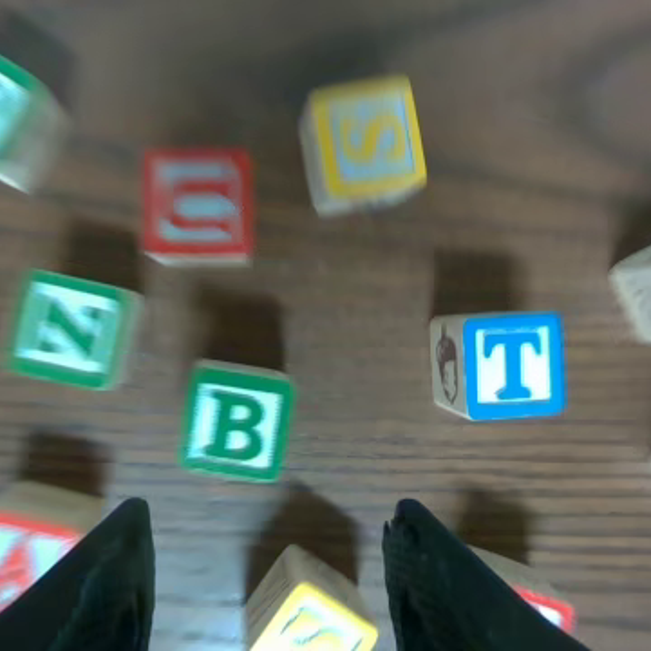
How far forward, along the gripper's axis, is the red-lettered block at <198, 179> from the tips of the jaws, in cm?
9.8 centimeters
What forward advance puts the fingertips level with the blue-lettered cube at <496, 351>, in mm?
82 millimeters
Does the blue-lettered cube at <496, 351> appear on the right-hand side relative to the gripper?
yep
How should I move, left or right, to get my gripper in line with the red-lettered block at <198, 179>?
left
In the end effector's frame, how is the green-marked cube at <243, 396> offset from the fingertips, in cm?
left by 0.5 centimeters, down by 2.1 centimeters and forward by 7.2 centimeters
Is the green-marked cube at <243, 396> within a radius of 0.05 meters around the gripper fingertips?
nope
